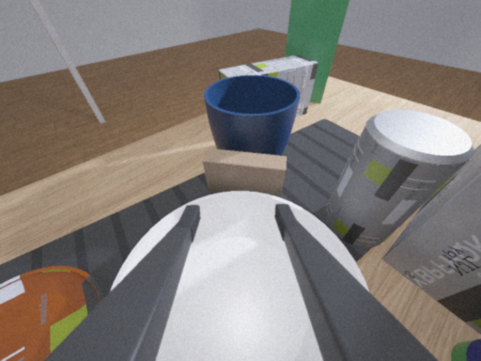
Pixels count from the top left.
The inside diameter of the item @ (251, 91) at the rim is 0.108 meters.
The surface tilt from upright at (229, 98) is 4°.
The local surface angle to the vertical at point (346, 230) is 0°.
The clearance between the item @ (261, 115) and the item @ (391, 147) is 0.076 meters.
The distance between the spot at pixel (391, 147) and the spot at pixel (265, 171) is 0.107 meters.
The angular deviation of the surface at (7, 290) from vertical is 57°.
